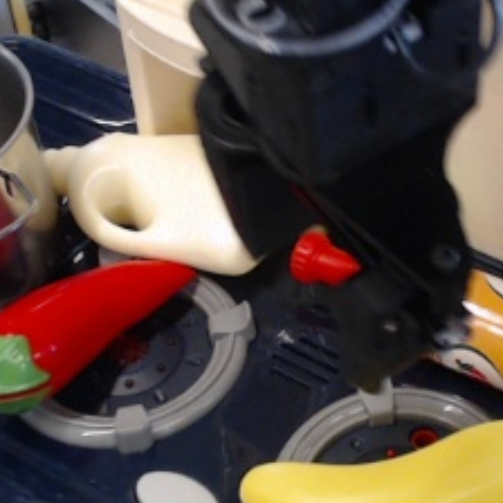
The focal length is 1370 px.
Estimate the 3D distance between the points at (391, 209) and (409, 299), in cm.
2.2
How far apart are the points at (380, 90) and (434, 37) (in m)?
0.02
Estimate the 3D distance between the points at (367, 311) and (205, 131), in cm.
6.8
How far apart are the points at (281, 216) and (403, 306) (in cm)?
7.6
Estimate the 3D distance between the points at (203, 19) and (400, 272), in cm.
8.2
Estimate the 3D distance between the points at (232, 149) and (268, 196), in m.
0.03
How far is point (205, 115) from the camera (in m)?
0.33
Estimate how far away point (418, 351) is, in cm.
33.9
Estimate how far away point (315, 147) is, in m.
0.28
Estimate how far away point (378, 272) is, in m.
0.30
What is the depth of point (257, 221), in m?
0.36
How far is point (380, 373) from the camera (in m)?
0.32
